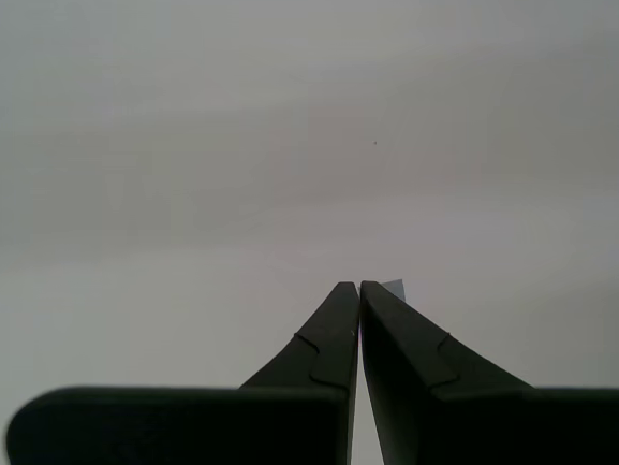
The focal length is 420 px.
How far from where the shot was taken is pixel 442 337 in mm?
72

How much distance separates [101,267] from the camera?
21.8 cm

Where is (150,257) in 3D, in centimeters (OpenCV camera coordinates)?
(-8.2, 1.3, 21.8)

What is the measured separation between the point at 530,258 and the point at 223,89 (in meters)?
0.185

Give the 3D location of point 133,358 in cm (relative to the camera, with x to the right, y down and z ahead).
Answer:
(-8.8, 6.3, 21.0)

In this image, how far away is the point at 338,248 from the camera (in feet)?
0.704

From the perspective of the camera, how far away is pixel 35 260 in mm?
221

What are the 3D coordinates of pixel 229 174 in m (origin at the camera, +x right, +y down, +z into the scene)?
(-0.042, -0.031, 0.223)

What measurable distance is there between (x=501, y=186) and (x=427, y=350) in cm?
17.5

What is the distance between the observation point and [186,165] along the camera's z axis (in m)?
0.225

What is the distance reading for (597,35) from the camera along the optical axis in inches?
8.95

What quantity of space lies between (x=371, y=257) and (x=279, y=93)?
0.333 ft

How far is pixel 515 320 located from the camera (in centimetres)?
20.7

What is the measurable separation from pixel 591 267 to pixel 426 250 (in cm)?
8.4

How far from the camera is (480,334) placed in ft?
0.674

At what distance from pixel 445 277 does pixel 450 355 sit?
0.152 metres

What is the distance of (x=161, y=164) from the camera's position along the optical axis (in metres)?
0.226

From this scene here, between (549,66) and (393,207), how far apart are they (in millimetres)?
118
